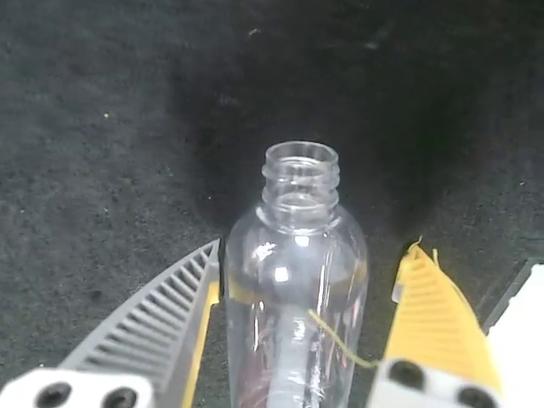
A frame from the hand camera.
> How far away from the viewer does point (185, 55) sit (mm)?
110 mm.
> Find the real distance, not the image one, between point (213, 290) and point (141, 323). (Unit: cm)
2.7 cm.
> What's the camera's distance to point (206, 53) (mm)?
110 mm.
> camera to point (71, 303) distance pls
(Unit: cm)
14.7 cm.
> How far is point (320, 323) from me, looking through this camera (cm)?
11.4 cm.
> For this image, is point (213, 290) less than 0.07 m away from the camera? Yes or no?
No.
